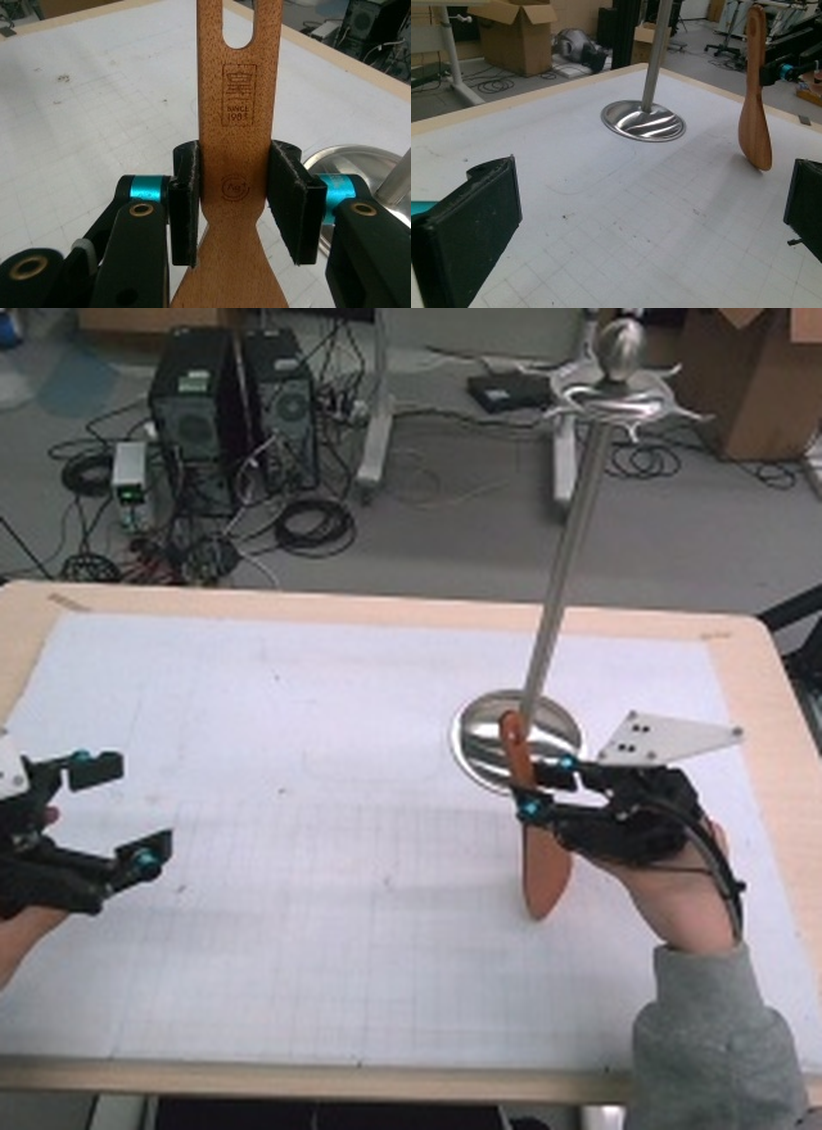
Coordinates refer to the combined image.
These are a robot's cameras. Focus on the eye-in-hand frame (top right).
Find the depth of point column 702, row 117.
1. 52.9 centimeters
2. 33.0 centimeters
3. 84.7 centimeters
1
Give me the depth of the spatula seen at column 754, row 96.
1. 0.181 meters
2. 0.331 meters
2
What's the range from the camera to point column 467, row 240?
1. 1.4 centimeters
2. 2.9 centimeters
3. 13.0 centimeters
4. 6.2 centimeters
4
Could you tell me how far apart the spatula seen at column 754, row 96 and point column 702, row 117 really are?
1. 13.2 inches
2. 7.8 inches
2
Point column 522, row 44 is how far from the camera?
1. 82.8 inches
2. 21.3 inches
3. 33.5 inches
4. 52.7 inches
1
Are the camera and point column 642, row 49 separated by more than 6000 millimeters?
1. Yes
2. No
2
